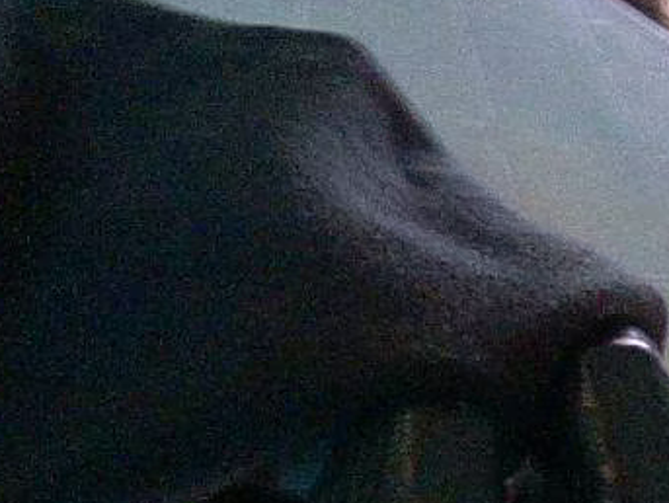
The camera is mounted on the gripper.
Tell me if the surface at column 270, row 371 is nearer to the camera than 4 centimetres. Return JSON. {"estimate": false}
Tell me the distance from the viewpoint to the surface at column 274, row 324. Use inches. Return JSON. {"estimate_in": 3.0}
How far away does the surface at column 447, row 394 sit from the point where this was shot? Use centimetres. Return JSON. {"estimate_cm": 6.9}
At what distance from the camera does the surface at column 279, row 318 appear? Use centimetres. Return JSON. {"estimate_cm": 7.6}
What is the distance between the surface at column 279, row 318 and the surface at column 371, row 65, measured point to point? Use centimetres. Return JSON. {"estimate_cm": 6.8}
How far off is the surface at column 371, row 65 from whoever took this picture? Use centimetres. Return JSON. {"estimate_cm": 13.2}
